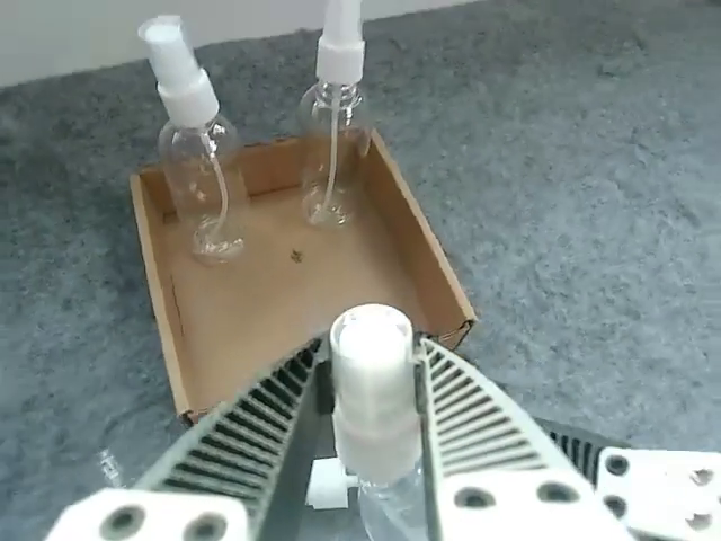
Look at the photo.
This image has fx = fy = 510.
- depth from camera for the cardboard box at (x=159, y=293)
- I'd say 13 in.
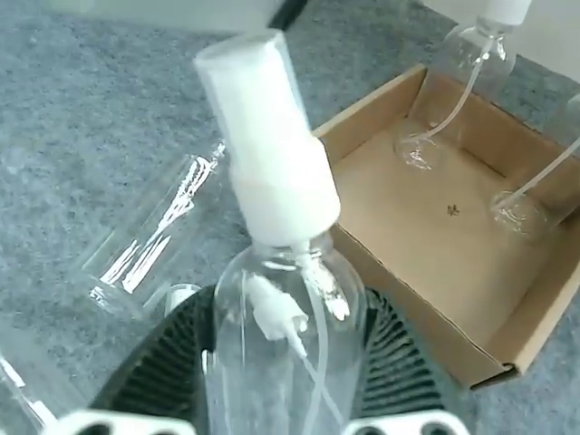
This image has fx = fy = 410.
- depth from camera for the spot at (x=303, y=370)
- I'd say 4 in.
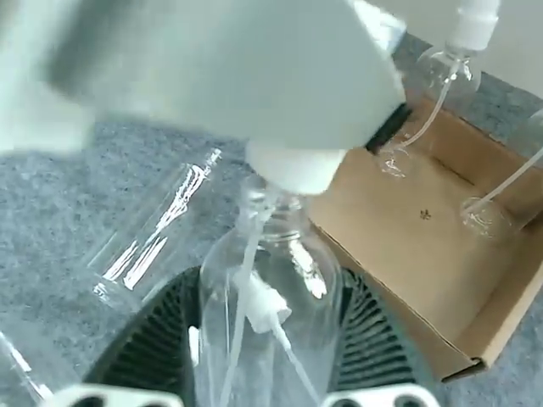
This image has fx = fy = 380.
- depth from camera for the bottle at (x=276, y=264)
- I'd say 4 in.
